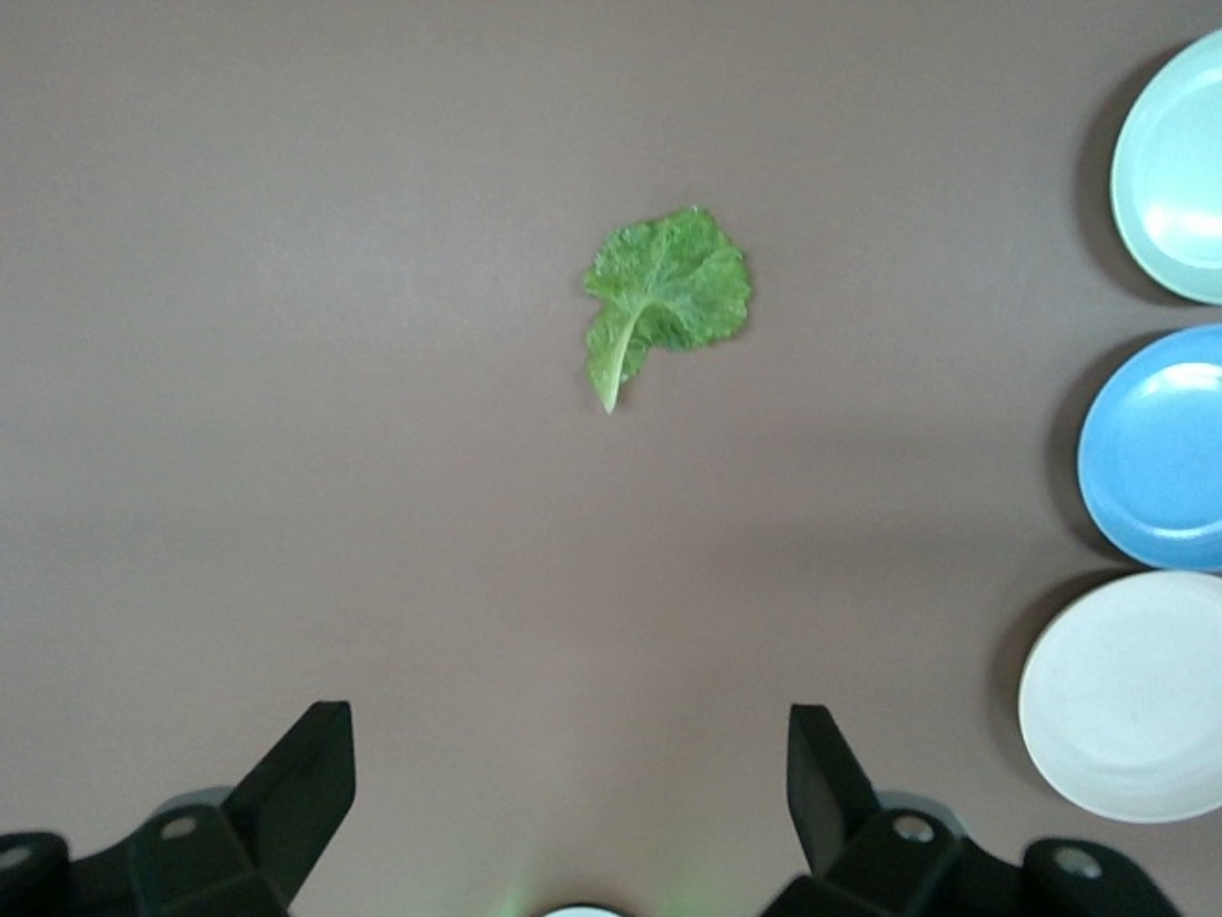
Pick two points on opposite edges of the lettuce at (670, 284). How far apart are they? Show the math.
Actual size ≈ 13.6 cm
Opposite edges: (587, 337), (731, 246)
Size in pixels = √((731 − 587)² + (337 − 246)²) = 170 px
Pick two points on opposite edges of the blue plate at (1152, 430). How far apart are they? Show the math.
Actual size ≈ 17.8 cm
Opposite edges: (1150, 344), (1150, 564)
Size in pixels = 564 − 344 = 220 px
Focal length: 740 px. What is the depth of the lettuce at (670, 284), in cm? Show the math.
Depth = focal length × actual size / size in pixels = 740 × 13.6 / 170 = 59.2 cm
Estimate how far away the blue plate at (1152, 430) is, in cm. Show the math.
Depth = focal length × actual size / size in pixels = 740 × 17.8 / 220 = 59.9 cm
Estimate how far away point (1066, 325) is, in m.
0.594
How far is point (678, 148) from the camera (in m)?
0.587
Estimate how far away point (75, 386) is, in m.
0.646
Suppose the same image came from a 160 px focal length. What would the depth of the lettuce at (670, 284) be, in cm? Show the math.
Depth = focal length × actual size / size in pixels = 160 × 13.6 / 170 = 12.8 cm
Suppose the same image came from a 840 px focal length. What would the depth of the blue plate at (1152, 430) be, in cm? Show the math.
Depth = focal length × actual size / size in pixels = 840 × 17.8 / 220 = 68.0 cm
